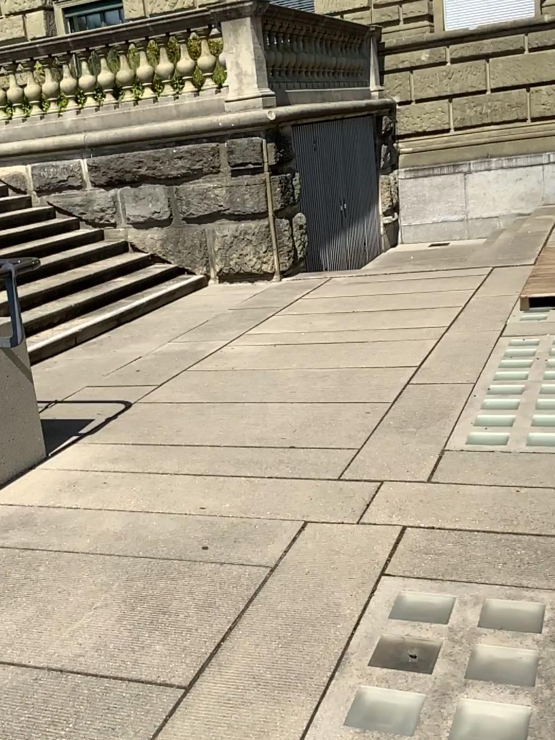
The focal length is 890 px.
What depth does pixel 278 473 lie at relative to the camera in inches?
161

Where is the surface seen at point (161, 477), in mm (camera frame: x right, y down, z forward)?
(-549, 509, 4175)

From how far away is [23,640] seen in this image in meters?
2.87

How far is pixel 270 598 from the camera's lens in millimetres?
2979

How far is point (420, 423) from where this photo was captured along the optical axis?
14.8 feet

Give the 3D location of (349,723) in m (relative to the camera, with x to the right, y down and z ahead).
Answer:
(0.19, 0.91, 2.29)

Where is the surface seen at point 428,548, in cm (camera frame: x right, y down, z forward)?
(54, 64, 321)

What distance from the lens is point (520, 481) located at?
3.73 meters

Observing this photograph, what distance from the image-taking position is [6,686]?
262cm

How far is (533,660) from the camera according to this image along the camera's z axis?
247cm

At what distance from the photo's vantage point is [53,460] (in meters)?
4.53

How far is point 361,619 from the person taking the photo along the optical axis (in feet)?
9.10
